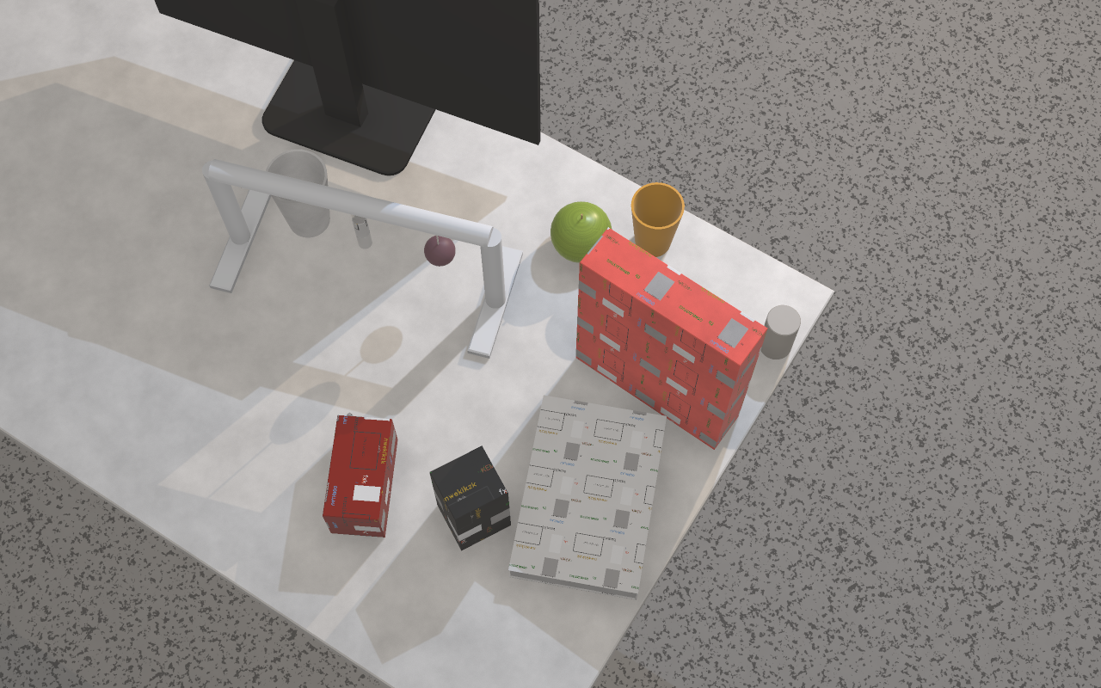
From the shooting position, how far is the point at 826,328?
265.7 cm

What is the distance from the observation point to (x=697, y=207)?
2.762 meters

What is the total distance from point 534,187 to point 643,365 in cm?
36.1

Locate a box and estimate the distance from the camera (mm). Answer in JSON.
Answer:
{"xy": [471, 498], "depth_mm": 1646}

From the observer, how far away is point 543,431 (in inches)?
70.20

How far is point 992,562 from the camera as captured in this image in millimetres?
2474

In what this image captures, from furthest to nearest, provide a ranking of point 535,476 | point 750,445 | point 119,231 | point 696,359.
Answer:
point 750,445 > point 119,231 > point 535,476 > point 696,359

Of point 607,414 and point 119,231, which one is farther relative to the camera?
point 119,231

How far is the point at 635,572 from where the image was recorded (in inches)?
67.31

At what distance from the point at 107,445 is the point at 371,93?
609 mm

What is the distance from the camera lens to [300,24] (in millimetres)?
1865

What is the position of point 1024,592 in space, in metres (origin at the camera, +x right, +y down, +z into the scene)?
(0.817, 0.429, 2.452)

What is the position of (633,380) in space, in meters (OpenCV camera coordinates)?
(0.104, 0.046, 1.793)

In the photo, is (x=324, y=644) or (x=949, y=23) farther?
(x=949, y=23)

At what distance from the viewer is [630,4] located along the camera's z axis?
2.958 metres

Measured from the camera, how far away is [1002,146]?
2.818 meters

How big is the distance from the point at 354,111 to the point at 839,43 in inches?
52.10

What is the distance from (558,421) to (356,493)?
0.269 metres
